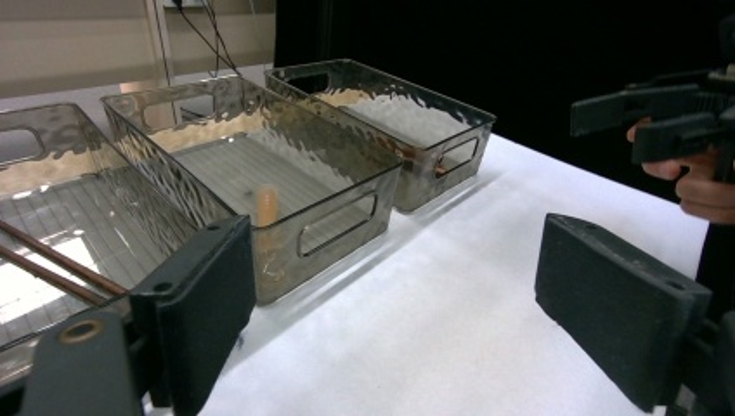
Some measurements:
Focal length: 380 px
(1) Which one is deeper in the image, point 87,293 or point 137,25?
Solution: My answer is point 137,25.
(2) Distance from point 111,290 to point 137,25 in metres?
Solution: Straight line: 1.417 meters.
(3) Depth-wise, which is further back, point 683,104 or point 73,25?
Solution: Looks like point 73,25.
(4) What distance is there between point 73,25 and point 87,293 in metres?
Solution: ~1.364 meters
